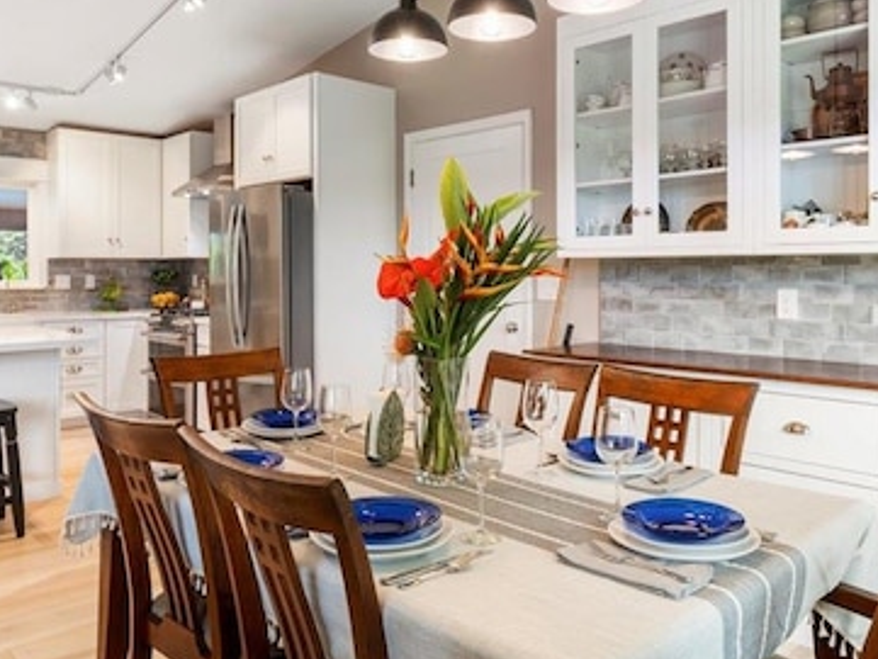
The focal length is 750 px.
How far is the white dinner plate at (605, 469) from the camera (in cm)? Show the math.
Edges: (559, 460), (657, 467)
Physical size ≈ 23.3 cm
Apparent size = √((657 − 559)² + (467 − 460)²) = 98 px
Depth = focal length × physical size / apparent size = 750 × 23.3 / 98 = 178.3 cm
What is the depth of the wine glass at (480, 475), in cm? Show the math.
Edges: (489, 414), (480, 544)
Physical size ≈ 30.2 cm
Apparent size = √((489 − 480)² + (544 − 414)²) = 130 px
Depth = focal length × physical size / apparent size = 750 × 30.2 / 130 = 174.2 cm
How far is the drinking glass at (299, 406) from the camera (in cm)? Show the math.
Edges: (297, 367), (299, 435)
Physical size ≈ 18.1 cm
Apparent size = √((299 − 297)² + (435 − 367)²) = 68 px
Depth = focal length × physical size / apparent size = 750 × 18.1 / 68 = 199.6 cm
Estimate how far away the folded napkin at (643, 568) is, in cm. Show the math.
Edges: (556, 551), (708, 584)
Physical size ≈ 25.3 cm
Apparent size = √((708 − 556)² + (584 − 551)²) = 156 px
Depth = focal length × physical size / apparent size = 750 × 25.3 / 156 = 121.6 cm
